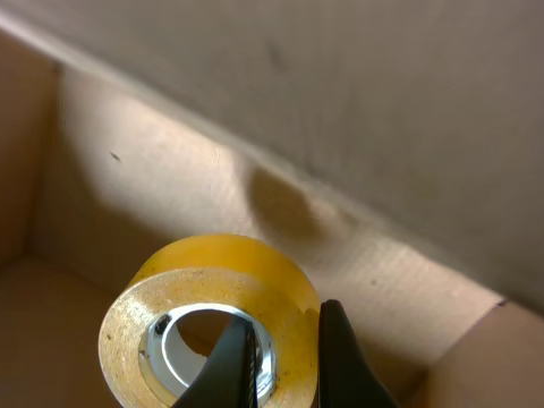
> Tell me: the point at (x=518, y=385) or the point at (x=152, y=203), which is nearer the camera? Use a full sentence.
Measured from the camera, the closer of the point at (x=518, y=385) and the point at (x=152, y=203) is the point at (x=518, y=385).
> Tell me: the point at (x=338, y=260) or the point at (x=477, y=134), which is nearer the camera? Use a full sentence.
Measured from the camera, the closer of the point at (x=338, y=260) and the point at (x=477, y=134) is the point at (x=477, y=134).
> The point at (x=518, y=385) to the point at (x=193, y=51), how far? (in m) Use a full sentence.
distance from the point at (x=518, y=385) to the point at (x=193, y=51) is roughly 0.146 m
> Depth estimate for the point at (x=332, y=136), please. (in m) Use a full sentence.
The distance from the camera to the point at (x=332, y=136) is 0.123 m.
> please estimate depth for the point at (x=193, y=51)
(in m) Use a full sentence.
The point at (x=193, y=51) sits 0.121 m from the camera.
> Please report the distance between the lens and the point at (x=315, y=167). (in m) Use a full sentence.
The point at (x=315, y=167) lies at roughly 0.128 m from the camera.
